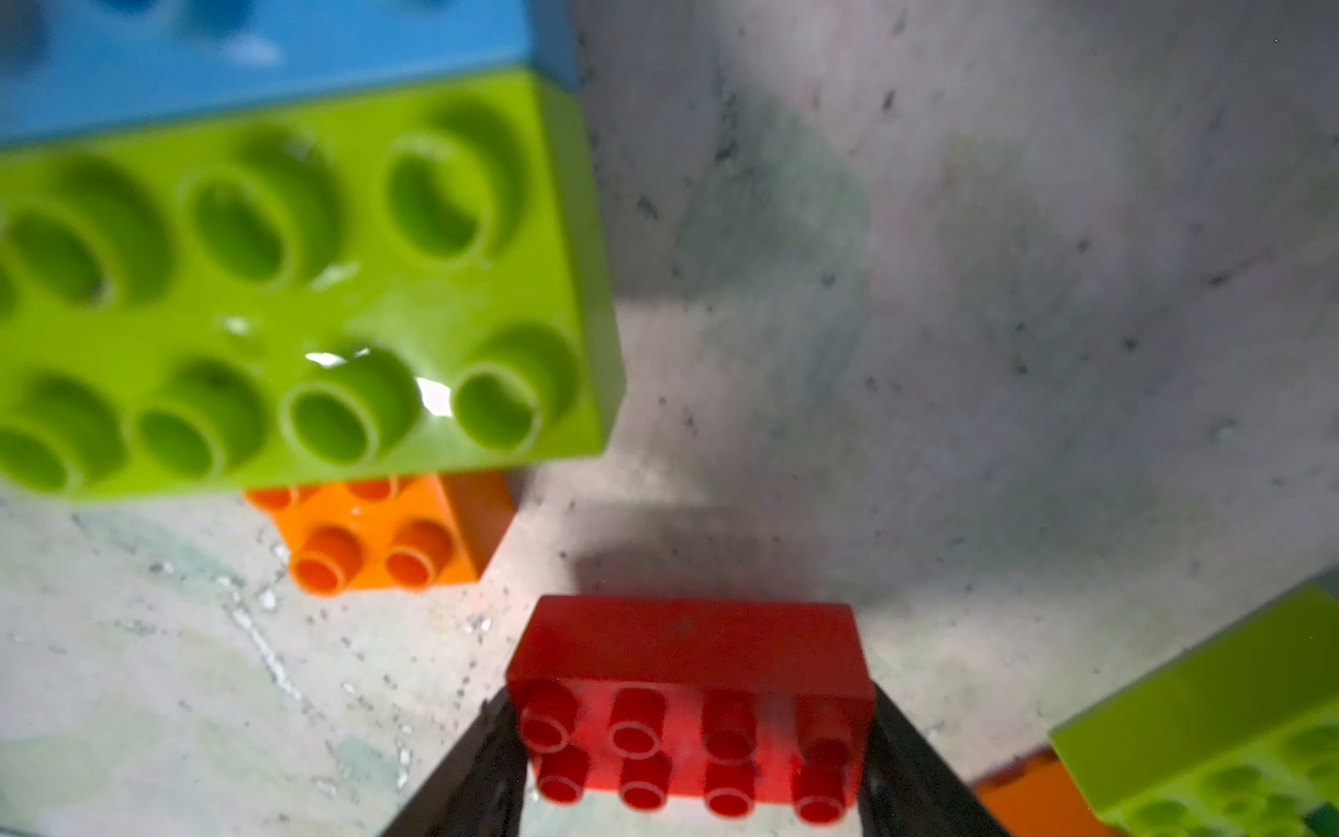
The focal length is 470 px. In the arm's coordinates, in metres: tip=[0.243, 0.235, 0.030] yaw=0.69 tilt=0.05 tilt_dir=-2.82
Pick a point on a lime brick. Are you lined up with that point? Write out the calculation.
Lime brick: at (304, 291)
Spot straight below the gripper: (679, 700)
Offset right in the image: about -0.033 m
Offset up in the image: about 0.080 m
Image right, in the arm's axes = (cos(yaw), sin(yaw)) = (cos(0.69), sin(0.69)) = (0.771, 0.637)
Image up, in the arm's axes = (-sin(yaw), cos(yaw)) = (-0.637, 0.771)
Move = offset right * image right + offset up * image up = -0.033 * (0.771, 0.637) + 0.080 * (-0.637, 0.771) = (-0.076, 0.041) m
New position = tip + move = (0.243, 0.235) + (-0.076, 0.041) = (0.167, 0.276) m
Length of the move = sqrt((-0.076)^2 + 0.041^2) = 0.086 m
Lined up (within 0.02 m)? 0.086 >= 0.02, so no
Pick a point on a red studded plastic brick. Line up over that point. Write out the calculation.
Red studded plastic brick: at (713, 702)
Spot straight below the gripper: (679, 700)
Offset right in the image: about 0.006 m
Offset up in the image: about 0.016 m
Image right, in the arm's axes = (cos(yaw), sin(yaw)) = (cos(0.69), sin(0.69)) = (0.771, 0.637)
Image up, in the arm's axes = (-sin(yaw), cos(yaw)) = (-0.637, 0.771)
Move = offset right * image right + offset up * image up = 0.006 * (0.771, 0.637) + 0.016 * (-0.637, 0.771) = (-0.006, 0.016) m
New position = tip + move = (0.243, 0.235) + (-0.006, 0.016) = (0.237, 0.251) m
Length of the move = sqrt((-0.006)^2 + 0.016^2) = 0.017 m
Lined up already (within 0.02 m)? 0.017 < 0.02, so yes
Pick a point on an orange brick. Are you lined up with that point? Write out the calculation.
Orange brick: at (411, 533)
Spot straight below the gripper: (679, 700)
Offset right in the image: about -0.044 m
Offset up in the image: about 0.040 m
Image right, in the arm's axes = (cos(yaw), sin(yaw)) = (cos(0.69), sin(0.69)) = (0.771, 0.637)
Image up, in the arm's axes = (-sin(yaw), cos(yaw)) = (-0.637, 0.771)
Move = offset right * image right + offset up * image up = -0.044 * (0.771, 0.637) + 0.040 * (-0.637, 0.771) = (-0.059, 0.003) m
New position = tip + move = (0.243, 0.235) + (-0.059, 0.003) = (0.184, 0.238) m
Length of the move = sqrt((-0.059)^2 + 0.003^2) = 0.059 m
Lined up (within 0.02 m)? 0.059 >= 0.02, so no
